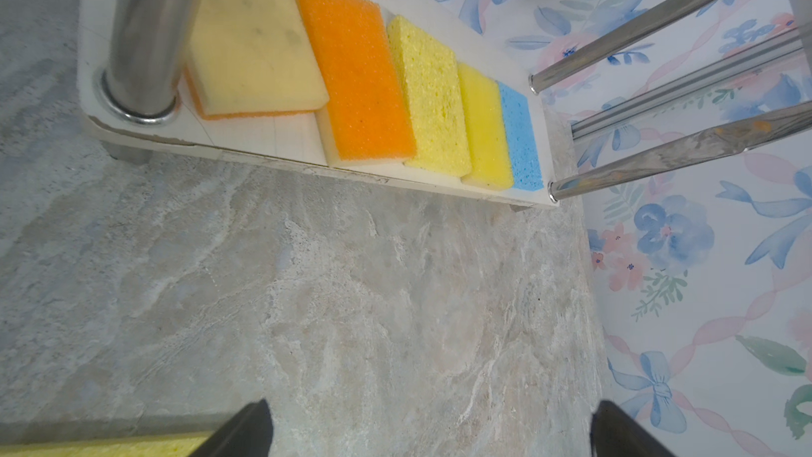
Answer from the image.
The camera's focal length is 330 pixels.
How far apart are the fingertips and the end blue sponge at column 519, row 134? Report lengths in cm.
37.4 cm
What up/down adjustment of the end effector, in its own frame, centers it on the yellow sponge at column 423, row 59? Report lengths in cm.
8.0 cm up
Which way is the yellow sponge at column 423, row 59 from the fingertips, left or right, and how far? Report lengths in cm.
0.2 cm left
Ignoring left-right and up-down, how far ahead of the fingers along the tool axis is the yellow sponge at column 423, row 59? Report lengths in cm.
26.9 cm
